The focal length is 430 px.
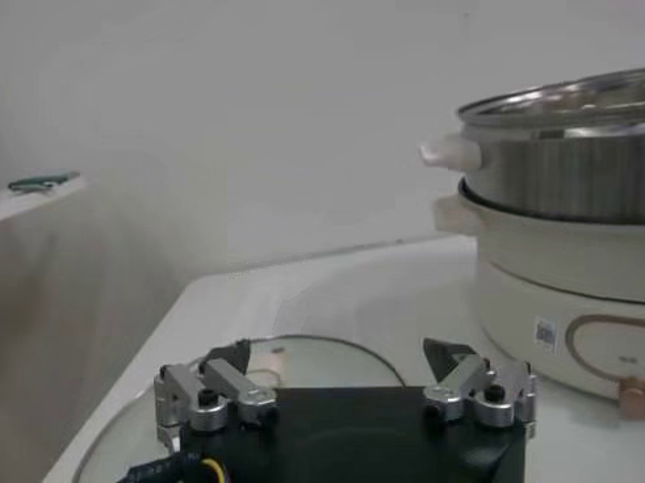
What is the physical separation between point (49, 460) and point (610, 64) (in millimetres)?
1269

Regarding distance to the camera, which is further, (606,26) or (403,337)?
(606,26)

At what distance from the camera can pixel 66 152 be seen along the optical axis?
27.23 inches

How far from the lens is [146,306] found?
0.78 meters

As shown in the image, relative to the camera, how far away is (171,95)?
25.91 inches

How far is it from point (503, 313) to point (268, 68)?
47.9cm

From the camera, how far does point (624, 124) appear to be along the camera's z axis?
0.820 ft

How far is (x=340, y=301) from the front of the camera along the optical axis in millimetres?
567

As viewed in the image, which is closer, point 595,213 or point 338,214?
point 595,213

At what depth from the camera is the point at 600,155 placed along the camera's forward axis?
0.861ft

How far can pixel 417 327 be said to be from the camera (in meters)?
0.48

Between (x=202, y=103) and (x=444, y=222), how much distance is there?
0.44 meters

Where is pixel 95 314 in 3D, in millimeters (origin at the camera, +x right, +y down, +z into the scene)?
(-421, 135, 786)

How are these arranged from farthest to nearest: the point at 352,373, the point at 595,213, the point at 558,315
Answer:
the point at 352,373 > the point at 558,315 > the point at 595,213

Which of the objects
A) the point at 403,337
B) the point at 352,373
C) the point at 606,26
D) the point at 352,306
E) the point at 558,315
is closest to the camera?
the point at 558,315

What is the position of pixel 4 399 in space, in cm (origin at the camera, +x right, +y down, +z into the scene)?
(-64.6, 32.1, 85.3)

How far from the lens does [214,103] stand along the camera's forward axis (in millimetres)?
660

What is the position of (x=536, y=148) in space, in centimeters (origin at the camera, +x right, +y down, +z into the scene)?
(14.4, -6.2, 29.1)

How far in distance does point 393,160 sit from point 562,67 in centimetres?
27.4

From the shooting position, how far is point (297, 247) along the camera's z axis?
0.73 meters

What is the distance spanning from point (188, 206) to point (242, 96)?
201mm

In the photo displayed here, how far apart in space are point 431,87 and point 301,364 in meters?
0.45

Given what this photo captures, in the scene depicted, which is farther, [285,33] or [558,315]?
[285,33]
